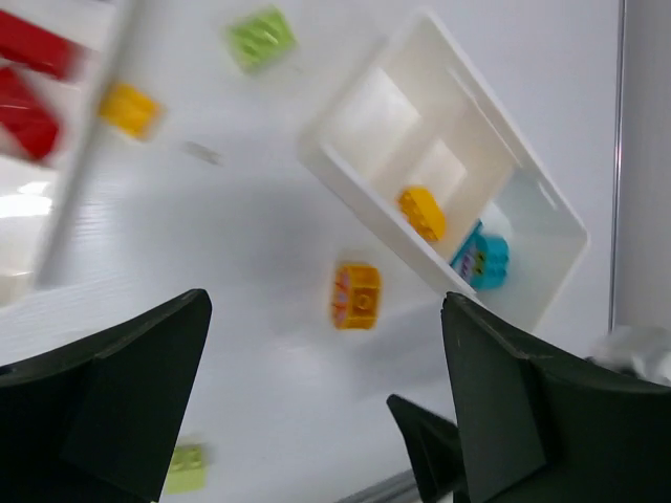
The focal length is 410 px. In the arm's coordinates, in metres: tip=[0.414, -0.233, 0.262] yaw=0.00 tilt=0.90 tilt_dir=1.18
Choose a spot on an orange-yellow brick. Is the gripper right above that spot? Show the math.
Orange-yellow brick: pixel (358, 283)
Going straight down, the gripper lands at: (213, 255)
Gap right in the image ≈ 0.126 m
Gap up in the image ≈ -0.028 m
Image right, in the arm's axes = (cos(yaw), sin(yaw)) = (cos(0.00), sin(0.00)) = (1.000, 0.000)
Image up, in the arm's axes = (-sin(yaw), cos(yaw)) = (0.000, 1.000)
Move = gap right * image right + gap up * image up = 0.126 * (1.000, 0.000) + (-0.028) * (0.000, 1.000) = (0.126, -0.028) m
Goal = tip + move = (0.414, -0.233) + (0.126, -0.028) = (0.540, -0.261) m
Distance to move = sqrt(0.126^2 + (-0.028)^2) = 0.129 m
Lined up (within 0.02 m)? 0.129 >= 0.02, so no
